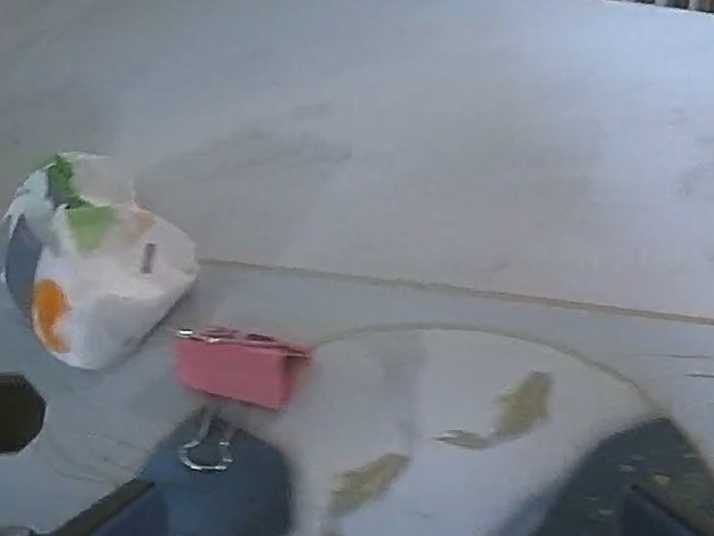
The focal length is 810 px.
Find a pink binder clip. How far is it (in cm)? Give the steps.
Pixel: (225, 363)
Edge pixels: (231, 399), (246, 333)
Span in pixels = √((246 - 231)² + (399 - 333)²) = 68 px
Actual span ≈ 2.9 cm
Distance from the camera = focal length × actual span / span in pixels = 810 × 2.9 / 68 = 34.5 cm
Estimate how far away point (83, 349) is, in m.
0.35
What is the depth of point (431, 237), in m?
0.40
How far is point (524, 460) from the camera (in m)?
0.31
